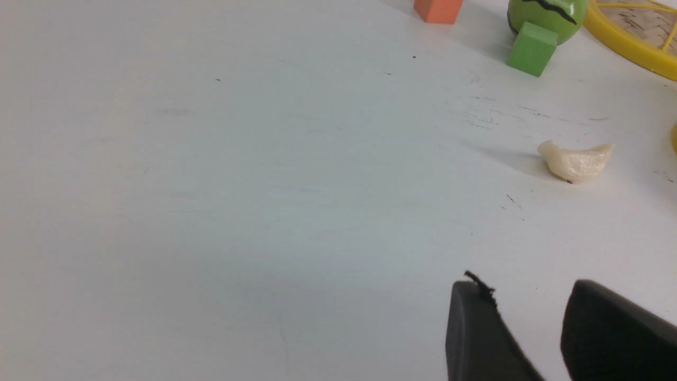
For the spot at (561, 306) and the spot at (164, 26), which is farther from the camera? The spot at (164, 26).
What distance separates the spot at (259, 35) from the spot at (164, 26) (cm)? About 7.6 centimeters.
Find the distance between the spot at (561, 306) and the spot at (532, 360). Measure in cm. About 4.5 centimeters.
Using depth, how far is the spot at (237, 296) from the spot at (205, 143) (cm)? About 11.3 centimeters.
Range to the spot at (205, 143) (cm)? About 29.9 centimeters.
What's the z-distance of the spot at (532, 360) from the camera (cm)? About 24.0 centimeters.
